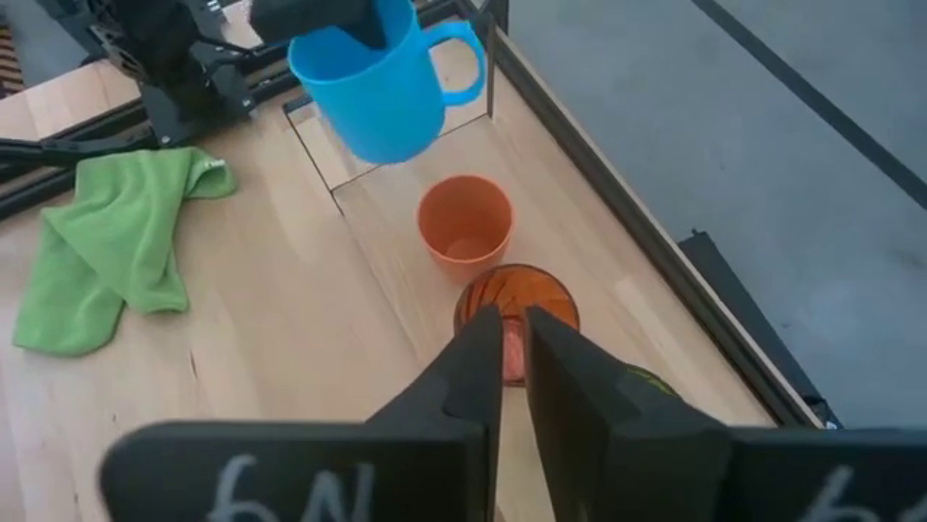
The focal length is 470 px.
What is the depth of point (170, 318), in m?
0.516
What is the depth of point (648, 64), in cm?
171.3
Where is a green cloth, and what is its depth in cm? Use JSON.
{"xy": [105, 267], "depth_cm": 50.9}
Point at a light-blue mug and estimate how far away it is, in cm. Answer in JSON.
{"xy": [378, 94], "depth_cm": 28.7}
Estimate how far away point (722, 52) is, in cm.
171.4
